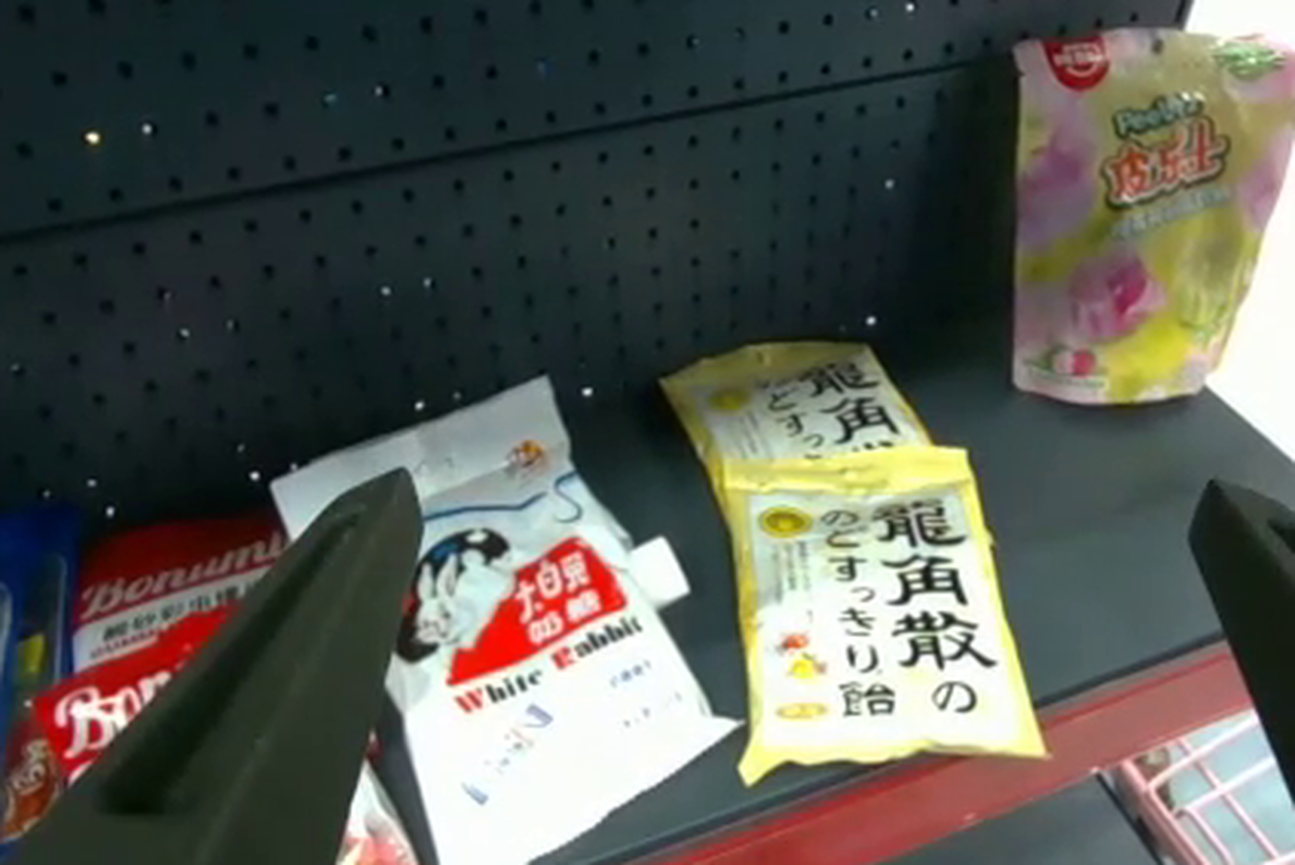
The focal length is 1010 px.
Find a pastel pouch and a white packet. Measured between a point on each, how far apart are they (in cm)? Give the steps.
Pastel pouch: pixel (1152, 215), depth: about 56.1 cm
White packet: pixel (511, 649), depth: about 43.9 cm
Gap across the image: about 40.6 cm
Depth gap = 56.1 - 43.9 = 12.2 cm
Distance = sqrt(gap across the image^2 + depth gap^2) = sqrt(40.6^2 + 12.2^2) = 42.4 cm
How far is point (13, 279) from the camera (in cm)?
44.1
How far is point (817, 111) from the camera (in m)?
0.54
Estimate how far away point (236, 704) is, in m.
0.09
